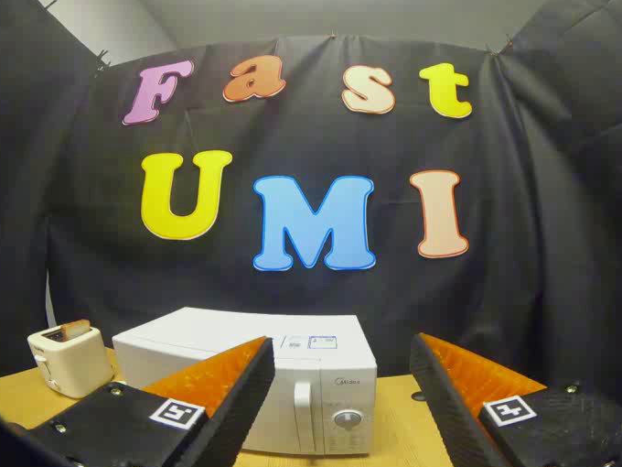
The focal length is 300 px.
the surface at <532, 257> to the surface at <319, 237> straight line	24.0 inches
the surface at <319, 237> z distance from camera	32.7 inches
the surface at <600, 184> depth from viewpoint	17.7 inches
